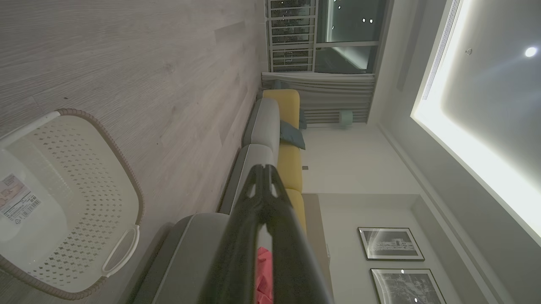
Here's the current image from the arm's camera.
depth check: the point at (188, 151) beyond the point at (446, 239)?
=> No.
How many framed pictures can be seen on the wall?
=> Two
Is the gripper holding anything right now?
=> No, the gripper doesn't appear to be holding anything.
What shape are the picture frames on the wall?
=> Rectangular
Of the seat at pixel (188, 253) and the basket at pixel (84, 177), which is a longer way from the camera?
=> seat
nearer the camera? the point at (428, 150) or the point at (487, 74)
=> point at (487, 74)
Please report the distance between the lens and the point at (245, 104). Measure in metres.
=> 2.54
